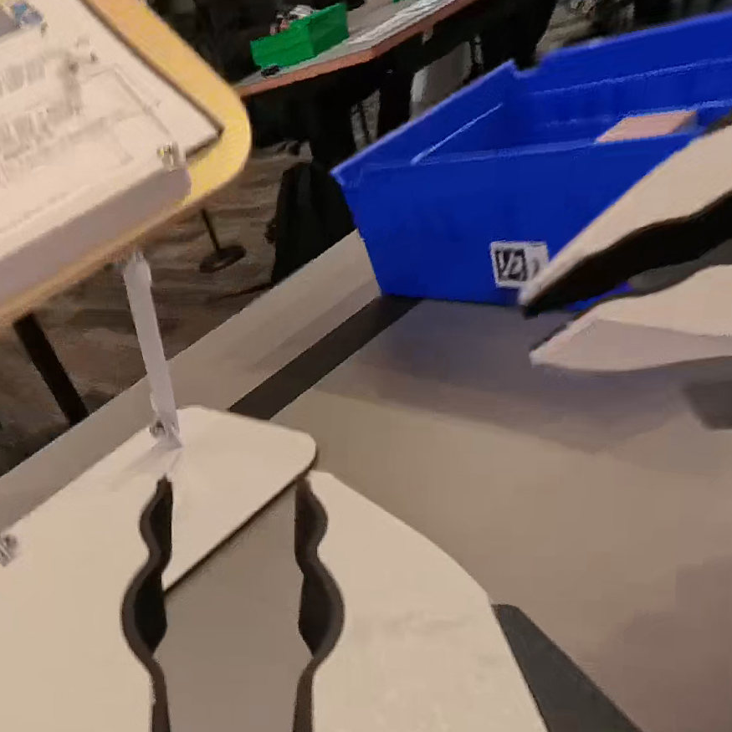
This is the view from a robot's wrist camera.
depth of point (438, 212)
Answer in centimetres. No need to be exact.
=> The depth is 51 centimetres.
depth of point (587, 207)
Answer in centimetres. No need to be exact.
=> The depth is 43 centimetres.
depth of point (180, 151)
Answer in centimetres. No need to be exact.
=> The depth is 35 centimetres.
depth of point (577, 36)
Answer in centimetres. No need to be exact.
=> The depth is 431 centimetres.
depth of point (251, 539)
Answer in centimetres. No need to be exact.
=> The depth is 35 centimetres.
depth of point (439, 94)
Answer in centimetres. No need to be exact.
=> The depth is 376 centimetres.
